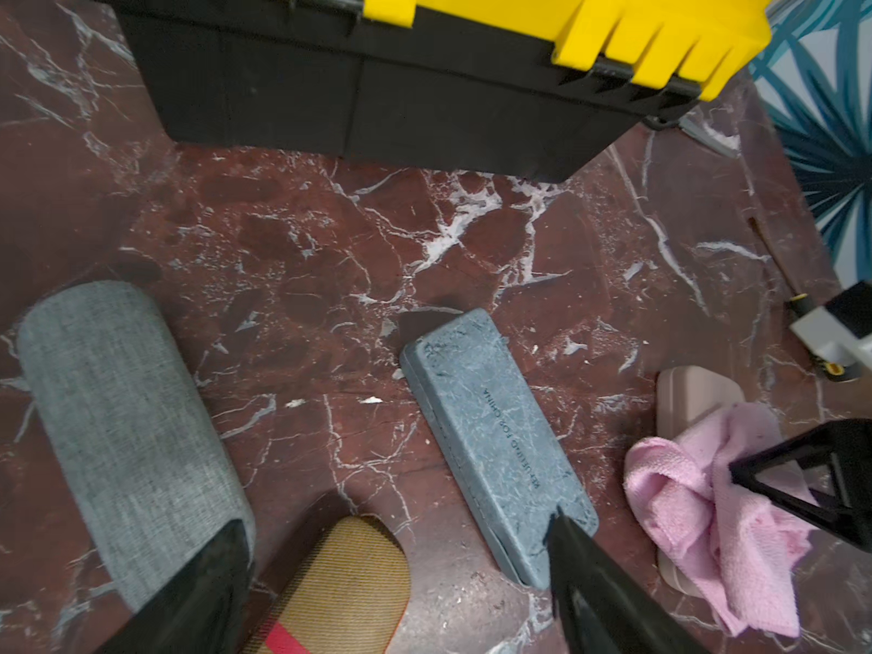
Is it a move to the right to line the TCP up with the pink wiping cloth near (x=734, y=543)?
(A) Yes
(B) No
(A)
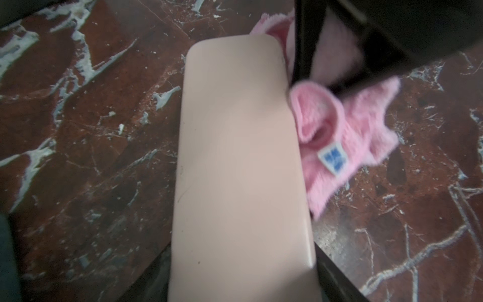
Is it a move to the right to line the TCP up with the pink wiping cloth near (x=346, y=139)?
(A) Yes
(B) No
(A)
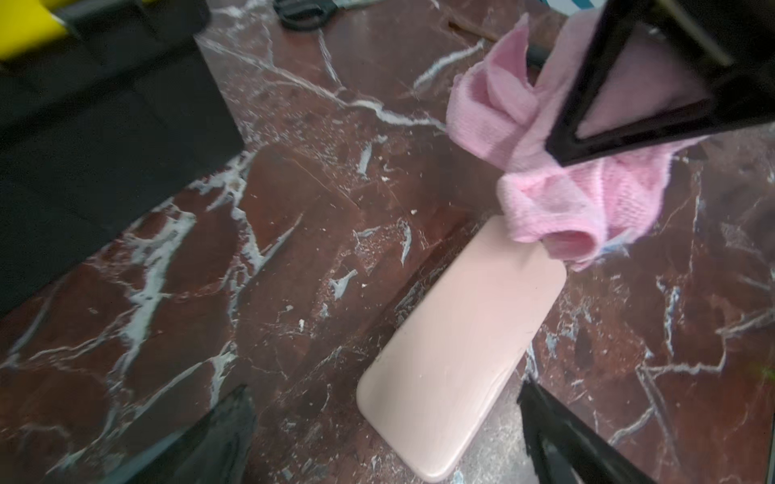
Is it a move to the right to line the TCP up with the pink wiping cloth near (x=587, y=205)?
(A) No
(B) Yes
(B)
